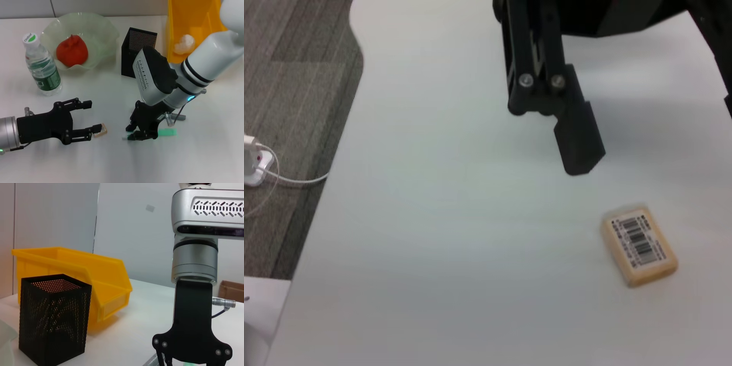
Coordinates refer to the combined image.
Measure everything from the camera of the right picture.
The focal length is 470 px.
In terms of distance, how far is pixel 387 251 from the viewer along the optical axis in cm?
23.2

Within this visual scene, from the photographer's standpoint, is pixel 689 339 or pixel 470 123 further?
pixel 470 123

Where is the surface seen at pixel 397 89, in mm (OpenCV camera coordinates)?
(-55, -57, 286)

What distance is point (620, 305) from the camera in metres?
0.209

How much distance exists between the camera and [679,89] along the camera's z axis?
0.268 metres

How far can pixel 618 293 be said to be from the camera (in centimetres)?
21.2

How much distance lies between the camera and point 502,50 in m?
0.296

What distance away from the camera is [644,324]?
0.204m

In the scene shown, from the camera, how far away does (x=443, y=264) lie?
0.742ft

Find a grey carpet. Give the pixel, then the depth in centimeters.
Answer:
[294,73], 143.2 centimeters

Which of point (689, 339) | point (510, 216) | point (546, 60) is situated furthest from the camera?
point (510, 216)

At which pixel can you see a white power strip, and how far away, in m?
(253, 163), 1.195 m

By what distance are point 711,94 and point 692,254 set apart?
0.329 feet

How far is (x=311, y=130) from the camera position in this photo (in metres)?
1.311

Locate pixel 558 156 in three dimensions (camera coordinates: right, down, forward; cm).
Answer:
(3.8, -1.4, 25.2)

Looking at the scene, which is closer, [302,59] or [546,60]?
[546,60]

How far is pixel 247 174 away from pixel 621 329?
1201mm

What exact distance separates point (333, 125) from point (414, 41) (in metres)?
1.080

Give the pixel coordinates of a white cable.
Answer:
(297, 182)

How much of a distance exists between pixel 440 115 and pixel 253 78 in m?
1.378
